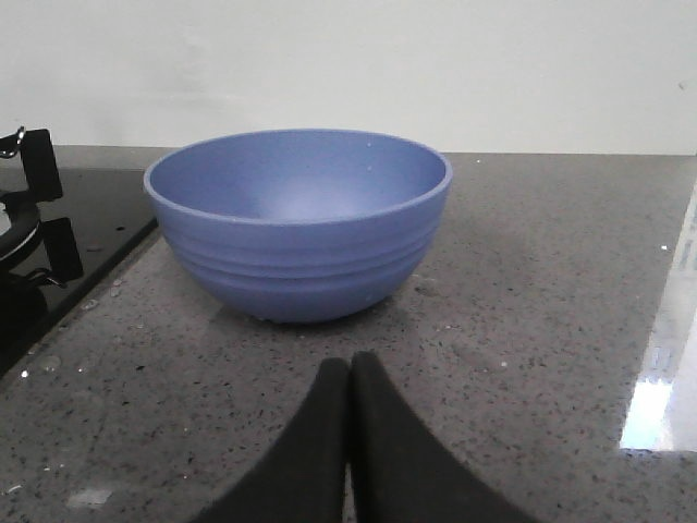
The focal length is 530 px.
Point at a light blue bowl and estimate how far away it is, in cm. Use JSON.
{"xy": [301, 226], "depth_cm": 19.8}
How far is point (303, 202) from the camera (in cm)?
33.6
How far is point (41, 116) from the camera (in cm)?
57.3
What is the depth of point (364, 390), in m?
0.095
